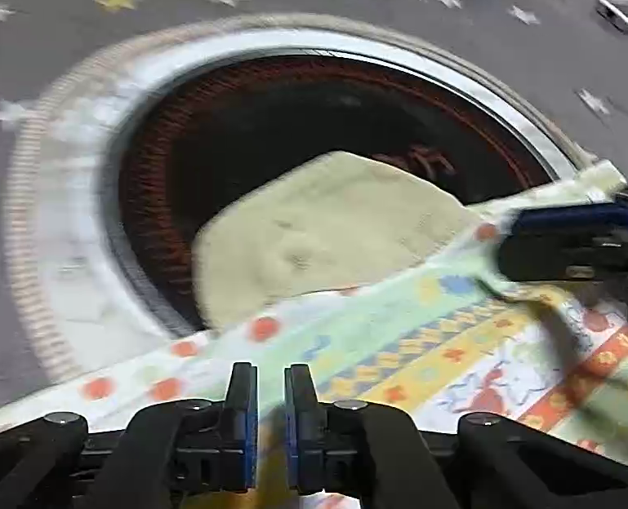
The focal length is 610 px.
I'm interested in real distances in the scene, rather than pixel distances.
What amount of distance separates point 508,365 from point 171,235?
0.141 m

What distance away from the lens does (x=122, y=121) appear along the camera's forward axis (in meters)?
0.286

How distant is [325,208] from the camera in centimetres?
25.7

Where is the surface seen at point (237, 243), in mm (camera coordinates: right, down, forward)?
(-31, -4, 245)

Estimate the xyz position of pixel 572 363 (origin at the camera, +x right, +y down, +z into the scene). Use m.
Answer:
(0.095, 0.040, 0.206)

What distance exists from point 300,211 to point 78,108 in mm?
130

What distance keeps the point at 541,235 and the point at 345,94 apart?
0.166 m

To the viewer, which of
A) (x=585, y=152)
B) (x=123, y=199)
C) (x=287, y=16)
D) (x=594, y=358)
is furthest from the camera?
(x=287, y=16)

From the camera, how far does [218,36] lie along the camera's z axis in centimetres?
35.2

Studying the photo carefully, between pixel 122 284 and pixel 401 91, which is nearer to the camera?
pixel 122 284

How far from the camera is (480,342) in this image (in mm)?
203

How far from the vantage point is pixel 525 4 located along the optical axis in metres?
0.481

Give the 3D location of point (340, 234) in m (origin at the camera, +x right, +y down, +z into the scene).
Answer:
(0.011, -0.008, 0.248)

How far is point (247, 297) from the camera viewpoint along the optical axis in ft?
0.747

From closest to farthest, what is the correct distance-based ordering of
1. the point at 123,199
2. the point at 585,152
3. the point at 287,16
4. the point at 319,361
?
the point at 319,361, the point at 123,199, the point at 585,152, the point at 287,16

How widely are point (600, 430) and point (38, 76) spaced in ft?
1.033

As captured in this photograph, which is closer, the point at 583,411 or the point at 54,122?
the point at 583,411

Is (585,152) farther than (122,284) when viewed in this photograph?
Yes

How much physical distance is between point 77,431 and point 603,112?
39.7 centimetres

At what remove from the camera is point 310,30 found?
1.236 feet

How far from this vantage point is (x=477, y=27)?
0.425 m

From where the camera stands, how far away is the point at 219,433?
102 millimetres

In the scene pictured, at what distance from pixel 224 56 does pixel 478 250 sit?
19.2 centimetres
